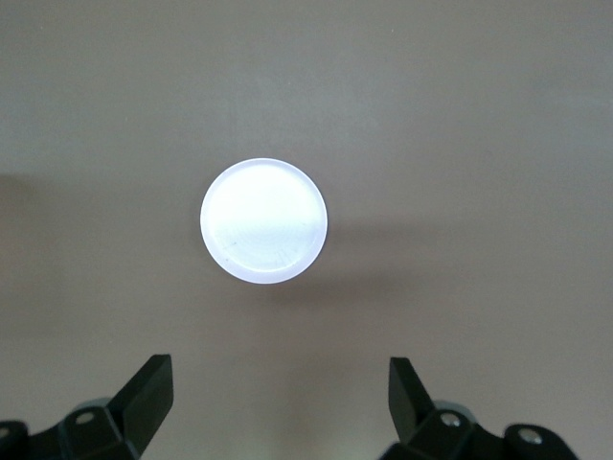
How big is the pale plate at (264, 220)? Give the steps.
Actual size: about 18.7 cm
Edge pixels: (200, 221), (328, 221)
Size in the image = 328 - 200 = 128 px
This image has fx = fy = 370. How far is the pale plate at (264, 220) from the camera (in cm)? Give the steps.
Distance from the camera = focal length * actual size / size in the image = 370 * 18.7 / 128 = 54.1 cm
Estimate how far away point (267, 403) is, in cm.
60.3
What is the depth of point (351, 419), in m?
0.607
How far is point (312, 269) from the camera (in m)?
0.569
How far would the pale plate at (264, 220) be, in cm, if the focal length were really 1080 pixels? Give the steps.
Distance from the camera = focal length * actual size / size in the image = 1080 * 18.7 / 128 = 157.8 cm
